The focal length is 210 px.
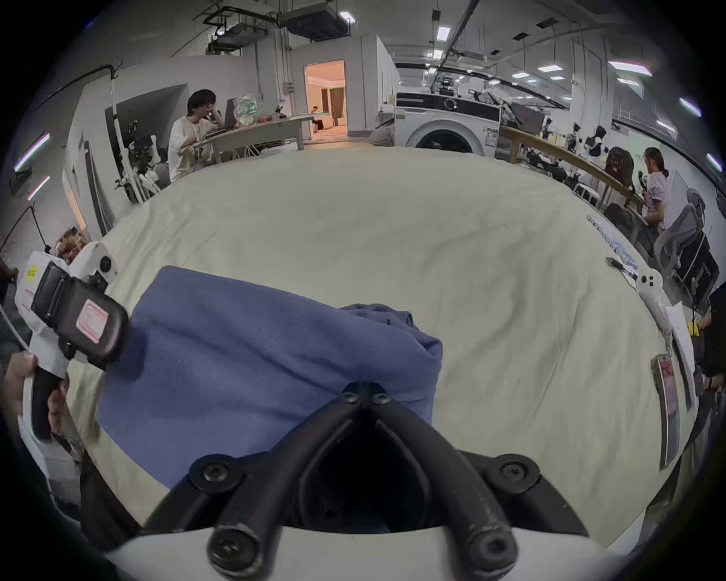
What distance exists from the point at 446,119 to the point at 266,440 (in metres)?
1.333

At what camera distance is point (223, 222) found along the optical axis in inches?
11.66

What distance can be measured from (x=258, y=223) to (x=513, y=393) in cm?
34.9

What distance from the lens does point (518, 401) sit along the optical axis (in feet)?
0.356

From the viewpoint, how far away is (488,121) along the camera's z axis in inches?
30.45

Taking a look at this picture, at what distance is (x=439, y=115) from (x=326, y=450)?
130.8cm

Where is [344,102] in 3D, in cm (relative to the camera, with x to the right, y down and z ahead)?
(-48.8, -503.0, 427.7)

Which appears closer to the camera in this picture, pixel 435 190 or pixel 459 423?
pixel 459 423

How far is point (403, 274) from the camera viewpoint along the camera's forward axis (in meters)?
0.195

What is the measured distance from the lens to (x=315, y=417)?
7.6cm

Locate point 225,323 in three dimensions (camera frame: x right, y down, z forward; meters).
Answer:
(-0.092, 0.022, 0.124)

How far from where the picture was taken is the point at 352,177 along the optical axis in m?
0.401

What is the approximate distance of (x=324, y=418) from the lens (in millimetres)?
76

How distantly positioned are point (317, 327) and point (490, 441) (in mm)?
129

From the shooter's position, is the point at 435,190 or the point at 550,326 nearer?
the point at 550,326

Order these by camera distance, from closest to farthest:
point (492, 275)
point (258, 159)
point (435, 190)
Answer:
point (492, 275)
point (435, 190)
point (258, 159)

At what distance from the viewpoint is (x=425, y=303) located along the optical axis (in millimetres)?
172

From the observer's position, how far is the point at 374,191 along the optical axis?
337mm

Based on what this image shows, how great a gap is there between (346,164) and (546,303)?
53.1 cm

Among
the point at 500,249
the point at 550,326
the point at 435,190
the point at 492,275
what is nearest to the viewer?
the point at 550,326

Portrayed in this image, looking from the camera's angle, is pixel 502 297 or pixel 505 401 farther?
pixel 502 297

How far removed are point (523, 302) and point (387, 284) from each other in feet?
0.434

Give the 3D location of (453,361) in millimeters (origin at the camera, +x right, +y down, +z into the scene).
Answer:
(63, 49, 136)
